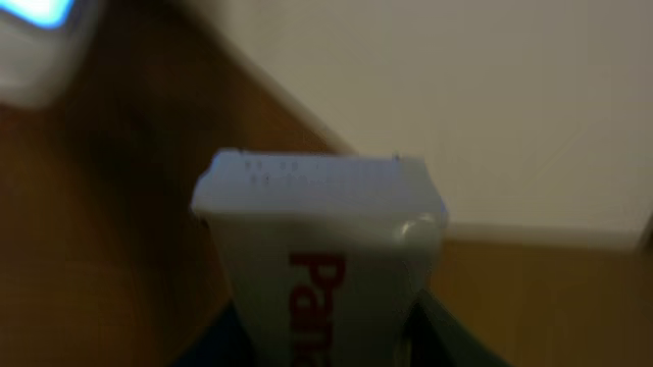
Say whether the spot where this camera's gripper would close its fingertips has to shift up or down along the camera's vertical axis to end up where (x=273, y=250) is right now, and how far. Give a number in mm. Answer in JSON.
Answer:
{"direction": "up", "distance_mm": 23}

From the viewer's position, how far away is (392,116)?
376 mm

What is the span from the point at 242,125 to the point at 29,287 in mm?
209

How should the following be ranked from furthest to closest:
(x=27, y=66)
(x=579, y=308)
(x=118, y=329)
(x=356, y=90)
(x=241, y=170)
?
(x=579, y=308), (x=356, y=90), (x=118, y=329), (x=27, y=66), (x=241, y=170)

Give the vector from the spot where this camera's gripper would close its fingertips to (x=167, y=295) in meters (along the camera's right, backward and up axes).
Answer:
(-0.131, -0.182, -0.060)

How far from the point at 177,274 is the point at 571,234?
0.615 metres

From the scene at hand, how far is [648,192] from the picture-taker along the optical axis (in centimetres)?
43.4

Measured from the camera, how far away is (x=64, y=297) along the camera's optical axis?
0.219m

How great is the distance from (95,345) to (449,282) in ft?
2.098

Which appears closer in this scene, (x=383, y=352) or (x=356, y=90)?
(x=383, y=352)

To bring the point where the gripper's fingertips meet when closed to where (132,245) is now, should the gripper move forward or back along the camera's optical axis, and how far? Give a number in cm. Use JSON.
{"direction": "forward", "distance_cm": 16.0}

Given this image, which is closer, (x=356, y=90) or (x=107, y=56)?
(x=107, y=56)

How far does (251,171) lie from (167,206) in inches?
9.73

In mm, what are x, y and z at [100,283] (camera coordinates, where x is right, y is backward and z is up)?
(-161, -236, -73)

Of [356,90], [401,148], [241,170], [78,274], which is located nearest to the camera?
[241,170]

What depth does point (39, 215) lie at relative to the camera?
0.209m

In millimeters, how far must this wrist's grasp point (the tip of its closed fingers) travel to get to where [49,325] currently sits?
221

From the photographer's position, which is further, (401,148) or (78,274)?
(401,148)

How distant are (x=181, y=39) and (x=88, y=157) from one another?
127 mm

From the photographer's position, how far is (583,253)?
0.602 metres

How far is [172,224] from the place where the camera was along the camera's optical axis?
282 millimetres

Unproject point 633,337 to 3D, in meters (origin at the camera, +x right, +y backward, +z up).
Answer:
(0.502, -0.533, -0.253)

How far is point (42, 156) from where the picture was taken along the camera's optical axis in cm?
21.0

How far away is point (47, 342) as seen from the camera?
211mm

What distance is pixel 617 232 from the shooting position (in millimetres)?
527

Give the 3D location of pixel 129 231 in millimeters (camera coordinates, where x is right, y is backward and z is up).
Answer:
(-149, -253, -38)

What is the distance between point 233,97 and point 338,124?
132 mm
